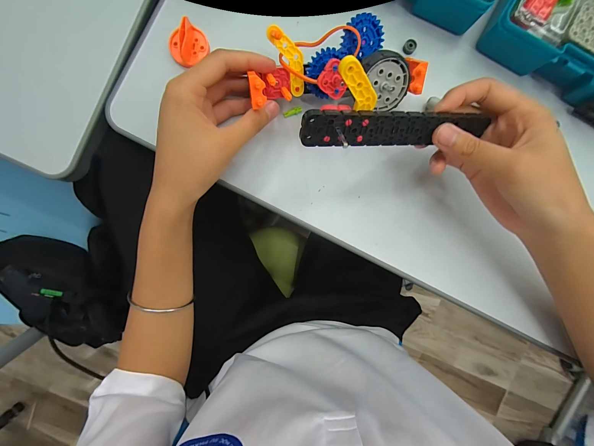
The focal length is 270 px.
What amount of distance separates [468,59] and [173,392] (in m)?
0.47

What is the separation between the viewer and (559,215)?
190mm

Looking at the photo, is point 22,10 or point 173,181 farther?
point 22,10

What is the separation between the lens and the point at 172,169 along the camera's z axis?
216 mm

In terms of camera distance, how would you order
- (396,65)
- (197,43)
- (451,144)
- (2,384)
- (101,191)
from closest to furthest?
(451,144) → (396,65) → (197,43) → (101,191) → (2,384)

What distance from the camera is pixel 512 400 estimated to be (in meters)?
0.94

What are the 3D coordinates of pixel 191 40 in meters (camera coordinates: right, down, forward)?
(-0.103, -0.177, 0.264)

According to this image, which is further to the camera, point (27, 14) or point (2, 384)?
point (2, 384)

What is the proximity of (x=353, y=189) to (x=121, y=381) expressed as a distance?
0.30 m

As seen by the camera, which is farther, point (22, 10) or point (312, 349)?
point (22, 10)

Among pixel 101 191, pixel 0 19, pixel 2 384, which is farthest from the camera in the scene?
pixel 2 384

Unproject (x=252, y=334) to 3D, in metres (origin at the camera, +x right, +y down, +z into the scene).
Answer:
(-0.065, 0.165, 0.400)

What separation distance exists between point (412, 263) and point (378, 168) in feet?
0.33

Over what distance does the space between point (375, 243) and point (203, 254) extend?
10.81 inches

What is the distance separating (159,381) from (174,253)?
0.465ft

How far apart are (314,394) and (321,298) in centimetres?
18.4

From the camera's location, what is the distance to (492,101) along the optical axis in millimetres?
202

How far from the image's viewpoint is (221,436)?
0.21m

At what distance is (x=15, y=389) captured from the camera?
852 mm

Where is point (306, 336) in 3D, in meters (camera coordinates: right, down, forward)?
(0.012, 0.149, 0.355)

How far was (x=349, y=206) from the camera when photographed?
0.903 feet

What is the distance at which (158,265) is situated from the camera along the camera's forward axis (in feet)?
0.81

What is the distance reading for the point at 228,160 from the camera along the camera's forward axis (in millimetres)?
224
